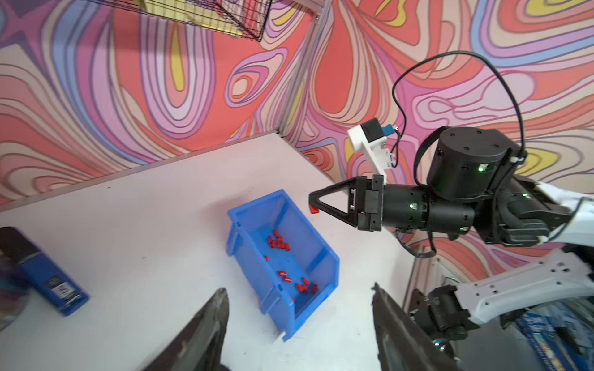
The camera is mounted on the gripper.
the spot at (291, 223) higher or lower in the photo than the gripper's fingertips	higher
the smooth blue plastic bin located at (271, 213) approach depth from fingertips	38.4 cm
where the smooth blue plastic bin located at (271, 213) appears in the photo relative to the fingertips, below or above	above
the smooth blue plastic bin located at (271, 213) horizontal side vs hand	left
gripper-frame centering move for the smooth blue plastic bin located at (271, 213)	left 7.0 cm, then down 22.2 cm
